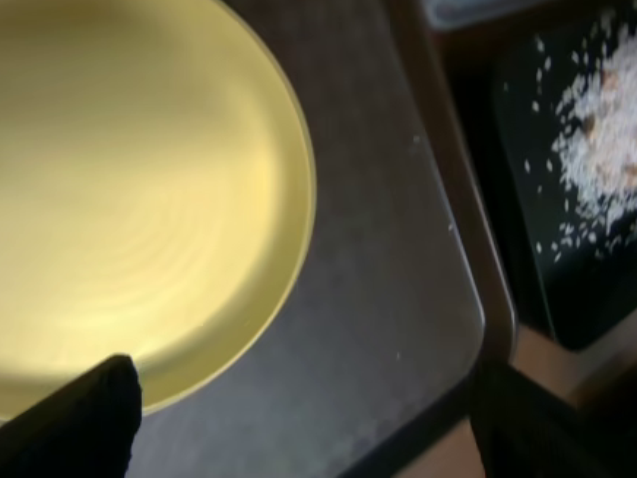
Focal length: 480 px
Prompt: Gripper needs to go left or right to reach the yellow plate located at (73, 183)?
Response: Left.

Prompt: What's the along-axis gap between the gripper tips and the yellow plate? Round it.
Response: 11cm.

